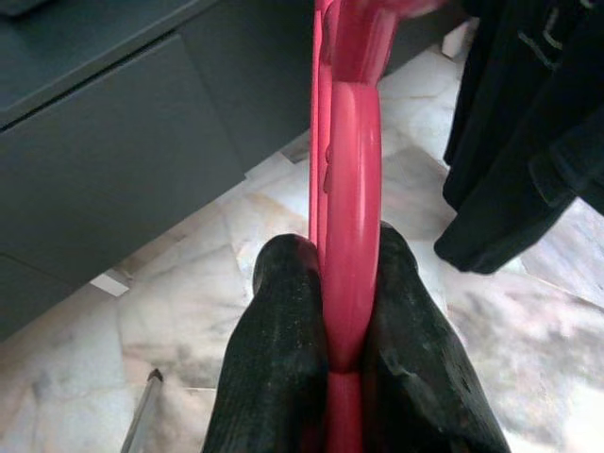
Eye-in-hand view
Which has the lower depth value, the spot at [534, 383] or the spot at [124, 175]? the spot at [124, 175]
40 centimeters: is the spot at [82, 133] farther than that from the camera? yes
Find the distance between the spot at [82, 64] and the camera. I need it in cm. about 45.7 centimeters
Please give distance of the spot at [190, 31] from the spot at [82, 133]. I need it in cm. about 19.2 centimeters
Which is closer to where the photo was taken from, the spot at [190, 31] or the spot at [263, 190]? the spot at [190, 31]
